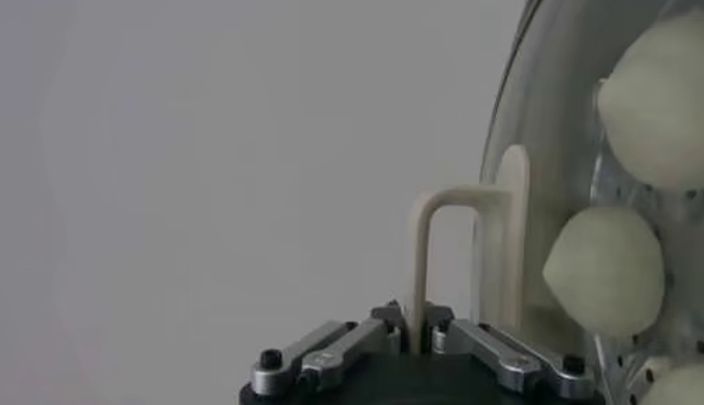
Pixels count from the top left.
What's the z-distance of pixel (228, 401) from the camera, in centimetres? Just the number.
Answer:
51.6
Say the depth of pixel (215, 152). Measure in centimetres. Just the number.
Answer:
53.3
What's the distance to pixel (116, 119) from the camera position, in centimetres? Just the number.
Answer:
54.1
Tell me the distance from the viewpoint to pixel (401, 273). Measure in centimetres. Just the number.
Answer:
51.0
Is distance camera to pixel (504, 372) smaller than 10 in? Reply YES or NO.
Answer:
YES
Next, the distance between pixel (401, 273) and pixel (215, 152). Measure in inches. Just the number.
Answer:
9.8
